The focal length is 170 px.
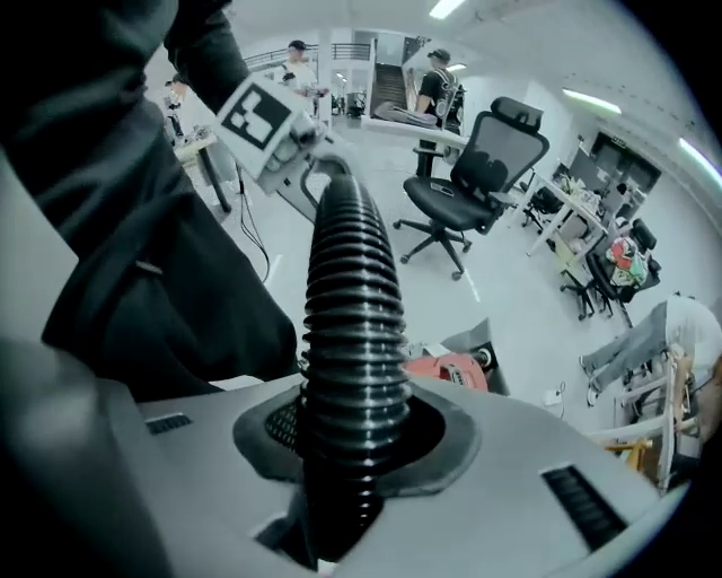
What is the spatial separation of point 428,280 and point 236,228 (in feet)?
5.482

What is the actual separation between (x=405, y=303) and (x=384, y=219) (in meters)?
0.847

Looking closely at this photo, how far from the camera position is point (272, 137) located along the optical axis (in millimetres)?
124

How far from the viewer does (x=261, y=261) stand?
112.9 cm

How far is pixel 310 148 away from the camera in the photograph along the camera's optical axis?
0.164m

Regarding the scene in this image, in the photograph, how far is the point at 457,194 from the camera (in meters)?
0.959

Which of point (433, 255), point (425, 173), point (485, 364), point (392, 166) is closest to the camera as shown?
point (485, 364)

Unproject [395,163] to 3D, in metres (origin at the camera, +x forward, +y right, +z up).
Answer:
(2.442, 0.637, 2.052)

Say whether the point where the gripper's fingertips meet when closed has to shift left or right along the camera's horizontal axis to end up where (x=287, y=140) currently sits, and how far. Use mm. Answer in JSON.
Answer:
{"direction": "left", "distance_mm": 65}

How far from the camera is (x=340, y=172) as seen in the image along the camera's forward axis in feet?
0.636

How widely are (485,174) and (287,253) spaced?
145.4 cm

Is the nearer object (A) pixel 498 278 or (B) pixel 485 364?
(B) pixel 485 364

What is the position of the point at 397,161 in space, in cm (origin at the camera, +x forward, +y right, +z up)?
(249.1, 69.1, 212.1)

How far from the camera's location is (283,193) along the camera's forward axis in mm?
182

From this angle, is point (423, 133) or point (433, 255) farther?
point (433, 255)

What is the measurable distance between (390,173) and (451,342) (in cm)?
238.8

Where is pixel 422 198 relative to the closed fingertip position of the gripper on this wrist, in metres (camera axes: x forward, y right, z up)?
(0.784, 0.386, 0.567)

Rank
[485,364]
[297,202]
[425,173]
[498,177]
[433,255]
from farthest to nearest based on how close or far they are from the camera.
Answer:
[433,255]
[425,173]
[498,177]
[485,364]
[297,202]

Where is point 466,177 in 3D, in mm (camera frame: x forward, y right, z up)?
(953, 762, 760)

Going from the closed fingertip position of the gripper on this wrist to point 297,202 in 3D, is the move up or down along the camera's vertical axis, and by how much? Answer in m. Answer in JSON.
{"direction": "up", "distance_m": 0.157}

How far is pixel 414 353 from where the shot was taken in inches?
19.51

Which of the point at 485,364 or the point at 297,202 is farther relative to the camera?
the point at 485,364

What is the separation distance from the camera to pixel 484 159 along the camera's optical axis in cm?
79.3

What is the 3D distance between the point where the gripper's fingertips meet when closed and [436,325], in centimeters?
96.7

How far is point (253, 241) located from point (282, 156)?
135.3 centimetres

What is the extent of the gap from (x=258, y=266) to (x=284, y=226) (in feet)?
1.519

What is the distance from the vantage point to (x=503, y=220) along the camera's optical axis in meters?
1.766
